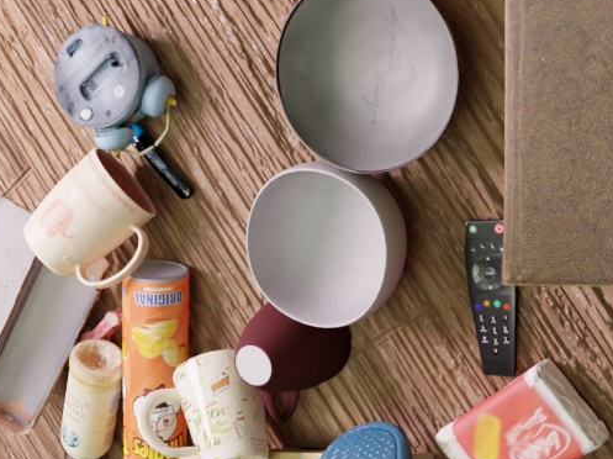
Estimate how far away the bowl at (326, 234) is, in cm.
91.9
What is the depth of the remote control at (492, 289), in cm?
87.7
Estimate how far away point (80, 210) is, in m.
0.998
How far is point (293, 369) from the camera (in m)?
0.933
